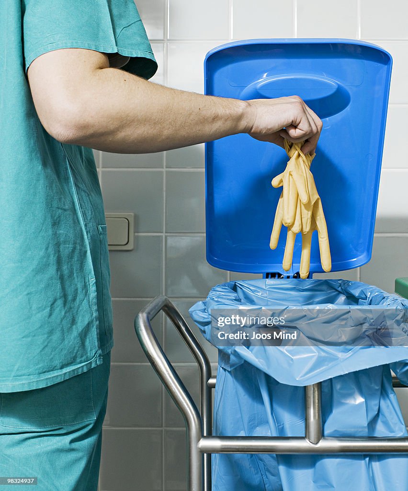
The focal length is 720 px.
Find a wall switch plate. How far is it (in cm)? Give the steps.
Pixel: (120, 230)
Endpoints: (119, 213), (121, 250)
Size in the image = √((121 - 119)² + (250 - 213)²) = 37 px
Physical size ≈ 8.3 cm
Depth = focal length · physical size / size in the image = 720 · 8.3 / 37 = 161.5 cm
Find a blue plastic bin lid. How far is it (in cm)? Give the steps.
Pixel: (335, 159)
Endpoints: (265, 271), (326, 39)
Size in the image = √((326 - 265)² + (271 - 39)²) = 240 px
Physical size ≈ 42.0 cm
Depth = focal length · physical size / size in the image = 720 · 42.0 / 240 = 126.0 cm
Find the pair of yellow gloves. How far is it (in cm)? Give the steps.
Pixel: (300, 210)
Endpoints: (290, 142), (306, 277)
Size in the image = √((306 - 290)² + (277 - 142)²) = 136 px
Physical size ≈ 21.1 cm
Depth = focal length · physical size / size in the image = 720 · 21.1 / 136 = 111.7 cm
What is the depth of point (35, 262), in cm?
101.1
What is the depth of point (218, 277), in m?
1.64
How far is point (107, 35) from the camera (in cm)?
98.6
